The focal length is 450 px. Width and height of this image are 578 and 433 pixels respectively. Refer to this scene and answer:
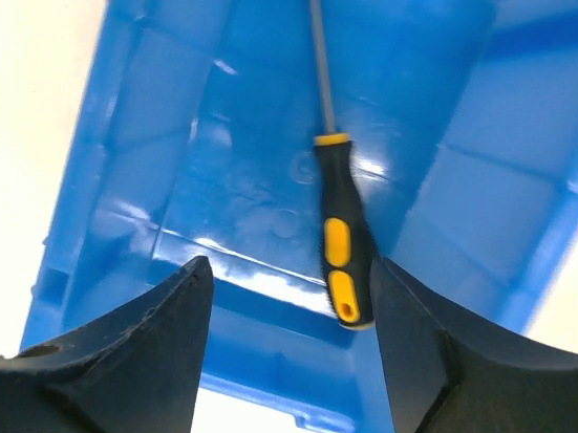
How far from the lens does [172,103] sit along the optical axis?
18.8cm

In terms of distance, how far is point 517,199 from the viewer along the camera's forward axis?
0.535 ft

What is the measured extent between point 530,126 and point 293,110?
0.365 feet

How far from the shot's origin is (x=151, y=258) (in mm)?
243

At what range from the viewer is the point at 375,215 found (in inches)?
9.66

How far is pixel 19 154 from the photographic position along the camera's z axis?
0.794 feet

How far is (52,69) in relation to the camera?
0.234 metres

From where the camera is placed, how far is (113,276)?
18.6cm

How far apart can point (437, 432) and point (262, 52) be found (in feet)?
0.635

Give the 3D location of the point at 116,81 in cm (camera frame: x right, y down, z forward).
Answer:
(-5.0, -3.9, 13.2)

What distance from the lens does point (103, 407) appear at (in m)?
0.066

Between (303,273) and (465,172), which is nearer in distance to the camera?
(465,172)

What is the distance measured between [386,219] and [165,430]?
17.6cm

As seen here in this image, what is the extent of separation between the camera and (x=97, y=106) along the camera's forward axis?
0.435ft

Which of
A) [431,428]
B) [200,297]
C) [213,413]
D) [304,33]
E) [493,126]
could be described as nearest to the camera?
[431,428]

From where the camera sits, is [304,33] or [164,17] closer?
[164,17]

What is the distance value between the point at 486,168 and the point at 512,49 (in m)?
0.058

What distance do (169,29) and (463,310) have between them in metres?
0.130

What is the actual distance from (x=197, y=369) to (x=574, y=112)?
0.145 m

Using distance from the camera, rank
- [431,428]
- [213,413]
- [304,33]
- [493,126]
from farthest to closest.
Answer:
1. [213,413]
2. [304,33]
3. [493,126]
4. [431,428]

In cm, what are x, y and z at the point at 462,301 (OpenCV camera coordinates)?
(6.8, 3.3, 17.6)

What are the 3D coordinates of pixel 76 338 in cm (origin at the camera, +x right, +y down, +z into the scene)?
(-3.9, 2.2, 8.3)

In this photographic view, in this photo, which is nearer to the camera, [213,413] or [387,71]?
[387,71]
